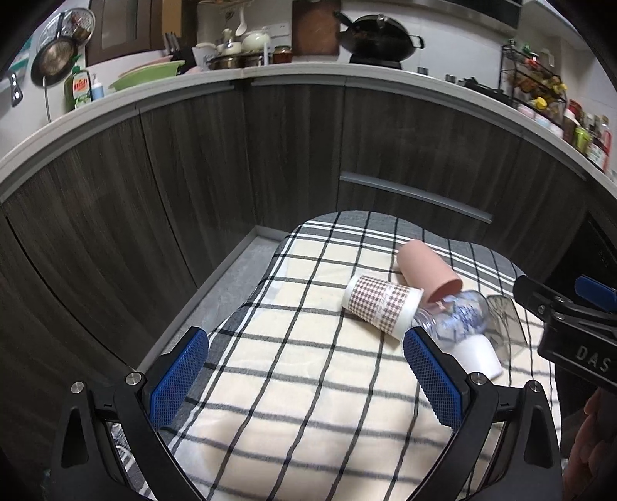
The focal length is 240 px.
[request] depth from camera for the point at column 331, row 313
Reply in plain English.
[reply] The point at column 331, row 313 lies at roughly 0.319 m from the camera.
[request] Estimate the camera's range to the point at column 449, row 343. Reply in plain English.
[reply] The depth at the point at column 449, row 343 is 0.235 m.
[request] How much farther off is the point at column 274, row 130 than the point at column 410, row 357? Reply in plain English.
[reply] Relative to the camera, the point at column 274, row 130 is deeper than the point at column 410, row 357 by 0.665 m.
